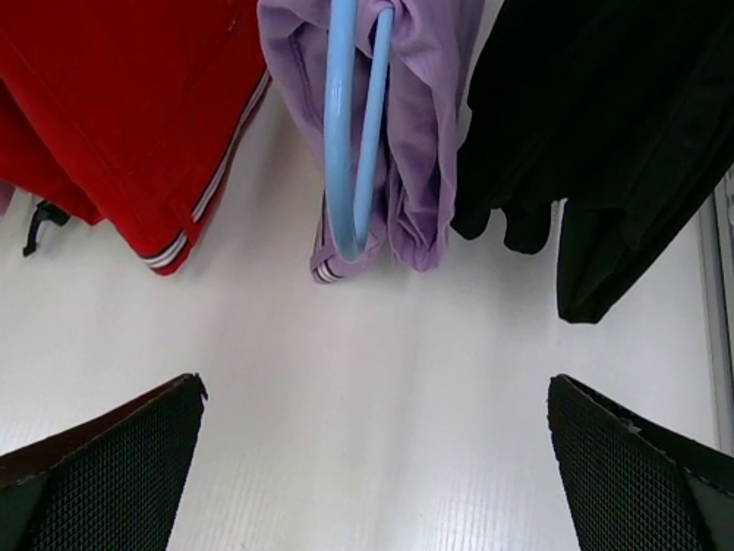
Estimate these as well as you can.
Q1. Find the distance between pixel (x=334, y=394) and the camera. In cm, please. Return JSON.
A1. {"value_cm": 40.8}

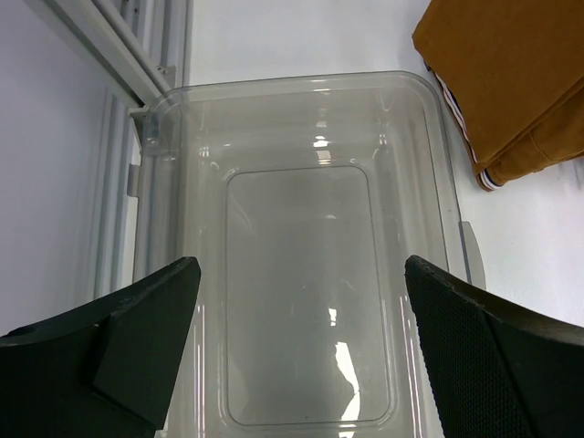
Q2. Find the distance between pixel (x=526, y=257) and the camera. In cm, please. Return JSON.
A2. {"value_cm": 40.4}

